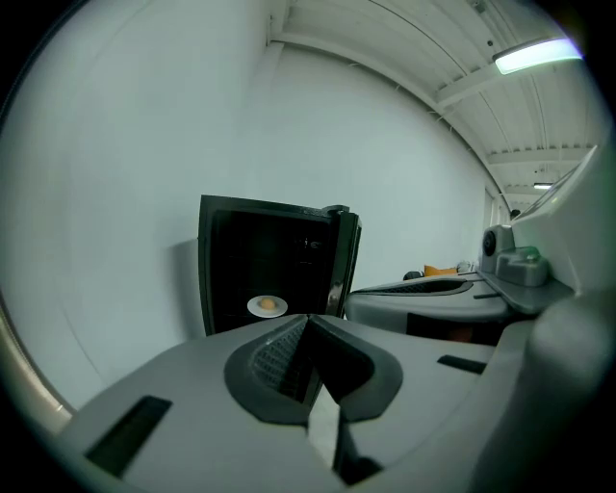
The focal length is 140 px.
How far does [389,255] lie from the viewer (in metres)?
1.303

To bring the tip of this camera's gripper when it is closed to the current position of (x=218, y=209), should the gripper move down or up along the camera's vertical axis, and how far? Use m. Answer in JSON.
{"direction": "up", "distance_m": 0.148}

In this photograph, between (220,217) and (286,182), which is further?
(286,182)

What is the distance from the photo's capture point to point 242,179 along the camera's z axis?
893 millimetres

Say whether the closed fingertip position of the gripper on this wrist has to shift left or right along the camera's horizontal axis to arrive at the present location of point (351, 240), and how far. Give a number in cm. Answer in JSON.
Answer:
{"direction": "right", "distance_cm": 10.8}

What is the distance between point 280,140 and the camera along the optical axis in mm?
908

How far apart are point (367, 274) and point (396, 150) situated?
1.233 meters

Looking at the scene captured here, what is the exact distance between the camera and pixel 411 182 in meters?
1.221

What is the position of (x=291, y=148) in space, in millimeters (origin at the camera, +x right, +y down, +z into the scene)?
(-126, -712, 939)

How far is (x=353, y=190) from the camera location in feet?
3.613

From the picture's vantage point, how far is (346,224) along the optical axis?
0.375 metres

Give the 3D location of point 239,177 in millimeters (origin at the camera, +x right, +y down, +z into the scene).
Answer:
(-474, -470, 886)

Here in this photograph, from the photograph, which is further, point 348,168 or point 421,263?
point 421,263

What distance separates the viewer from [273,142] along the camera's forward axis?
2.951 ft

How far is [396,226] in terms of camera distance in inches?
49.67

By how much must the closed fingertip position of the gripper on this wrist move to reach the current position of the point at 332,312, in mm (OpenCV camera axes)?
(64, 146, 302)

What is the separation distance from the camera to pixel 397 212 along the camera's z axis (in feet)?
4.055

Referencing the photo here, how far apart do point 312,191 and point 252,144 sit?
0.547 m

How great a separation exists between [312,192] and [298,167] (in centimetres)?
20.9

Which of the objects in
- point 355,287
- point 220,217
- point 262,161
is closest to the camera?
point 220,217

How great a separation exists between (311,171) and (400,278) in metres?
1.393

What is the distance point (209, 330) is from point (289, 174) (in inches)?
39.43

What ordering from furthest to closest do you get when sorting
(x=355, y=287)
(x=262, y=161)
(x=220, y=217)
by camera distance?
1. (x=355, y=287)
2. (x=262, y=161)
3. (x=220, y=217)

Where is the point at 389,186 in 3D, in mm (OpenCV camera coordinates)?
(736, -547, 1170)

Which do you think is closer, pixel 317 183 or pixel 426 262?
pixel 317 183

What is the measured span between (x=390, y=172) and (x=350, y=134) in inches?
19.46

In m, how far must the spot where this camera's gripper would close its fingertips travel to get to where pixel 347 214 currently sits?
0.311
